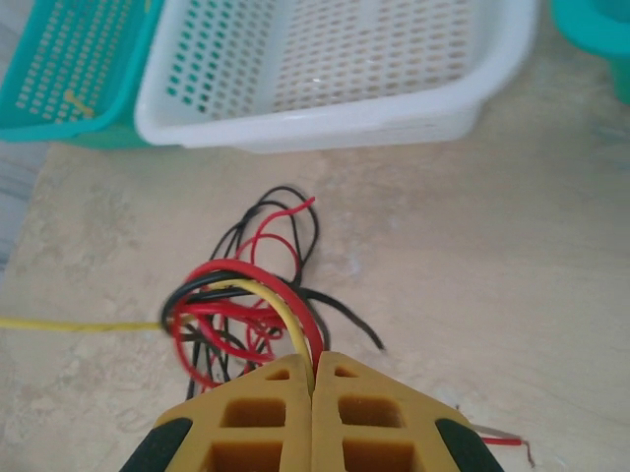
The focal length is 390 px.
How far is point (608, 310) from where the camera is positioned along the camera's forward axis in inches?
8.21

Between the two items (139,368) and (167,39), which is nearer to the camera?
(167,39)

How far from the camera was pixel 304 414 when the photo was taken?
0.065m

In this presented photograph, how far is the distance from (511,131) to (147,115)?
0.259 meters

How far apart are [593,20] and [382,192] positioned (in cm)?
16.2

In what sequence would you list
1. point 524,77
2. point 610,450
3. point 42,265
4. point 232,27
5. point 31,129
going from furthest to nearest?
point 42,265, point 31,129, point 232,27, point 524,77, point 610,450

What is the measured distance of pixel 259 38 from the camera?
0.372m

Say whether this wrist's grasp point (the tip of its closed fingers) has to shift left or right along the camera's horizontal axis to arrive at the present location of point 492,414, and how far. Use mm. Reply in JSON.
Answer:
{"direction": "right", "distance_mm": 103}

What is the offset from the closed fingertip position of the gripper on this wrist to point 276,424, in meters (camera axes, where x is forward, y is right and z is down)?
(-0.021, -0.008, 0.002)

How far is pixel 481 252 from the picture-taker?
0.248 m

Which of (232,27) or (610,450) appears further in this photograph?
(232,27)

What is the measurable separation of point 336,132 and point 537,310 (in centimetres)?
15.6

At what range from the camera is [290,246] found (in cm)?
31.7

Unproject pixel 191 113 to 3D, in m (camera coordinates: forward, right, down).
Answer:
(0.316, -0.099, -0.098)

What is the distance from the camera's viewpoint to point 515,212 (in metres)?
0.244

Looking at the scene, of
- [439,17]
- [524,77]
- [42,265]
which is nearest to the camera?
[524,77]

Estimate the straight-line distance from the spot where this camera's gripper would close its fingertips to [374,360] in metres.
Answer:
0.181

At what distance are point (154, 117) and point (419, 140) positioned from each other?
0.639ft

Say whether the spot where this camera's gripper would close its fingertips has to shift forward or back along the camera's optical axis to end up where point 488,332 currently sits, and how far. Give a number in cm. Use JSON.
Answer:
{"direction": "forward", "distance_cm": 14.0}

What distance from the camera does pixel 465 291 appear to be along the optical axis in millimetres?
247

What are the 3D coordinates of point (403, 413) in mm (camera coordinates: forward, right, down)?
(67, 16, 31)

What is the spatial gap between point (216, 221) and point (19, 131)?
22.6cm

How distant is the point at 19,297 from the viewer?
511 mm

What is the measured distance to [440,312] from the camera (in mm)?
250

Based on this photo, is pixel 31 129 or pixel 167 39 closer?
pixel 167 39

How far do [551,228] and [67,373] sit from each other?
47.8 centimetres

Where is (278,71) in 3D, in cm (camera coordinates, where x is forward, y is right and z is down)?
(37.2, -3.3, -15.7)
